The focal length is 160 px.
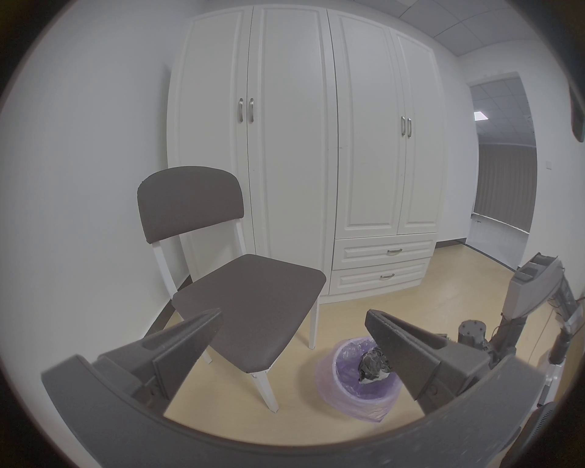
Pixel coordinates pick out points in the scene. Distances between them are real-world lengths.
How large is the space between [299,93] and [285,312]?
82.8 centimetres

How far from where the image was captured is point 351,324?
776 millimetres

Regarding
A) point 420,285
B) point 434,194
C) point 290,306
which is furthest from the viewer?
point 420,285

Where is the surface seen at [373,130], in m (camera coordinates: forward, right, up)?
(0.626, 0.392, 0.502)

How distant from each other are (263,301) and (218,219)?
334 mm

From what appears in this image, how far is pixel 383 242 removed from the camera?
2.701 ft

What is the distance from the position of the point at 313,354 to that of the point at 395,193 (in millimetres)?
913

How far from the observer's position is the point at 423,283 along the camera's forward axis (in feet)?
3.363

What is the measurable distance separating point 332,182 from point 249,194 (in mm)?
378

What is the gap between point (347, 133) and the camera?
626 mm

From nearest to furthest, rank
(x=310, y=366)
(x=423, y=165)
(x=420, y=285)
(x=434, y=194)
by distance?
1. (x=310, y=366)
2. (x=423, y=165)
3. (x=434, y=194)
4. (x=420, y=285)

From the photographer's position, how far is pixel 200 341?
66 mm

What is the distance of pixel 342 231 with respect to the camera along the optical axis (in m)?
0.784

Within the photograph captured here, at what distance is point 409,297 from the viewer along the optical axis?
2.989 ft

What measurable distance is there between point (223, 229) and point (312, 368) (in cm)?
75.3

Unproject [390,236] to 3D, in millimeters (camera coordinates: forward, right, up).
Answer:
(817, 567, -13)

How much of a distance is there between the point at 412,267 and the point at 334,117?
1054 mm

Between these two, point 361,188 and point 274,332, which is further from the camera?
point 361,188

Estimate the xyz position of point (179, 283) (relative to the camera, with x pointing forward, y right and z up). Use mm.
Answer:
(927, -779, -338)

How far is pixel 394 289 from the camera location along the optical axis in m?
0.983

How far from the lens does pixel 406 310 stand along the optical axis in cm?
80.3

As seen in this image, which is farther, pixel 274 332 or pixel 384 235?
pixel 384 235

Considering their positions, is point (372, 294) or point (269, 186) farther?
point (372, 294)
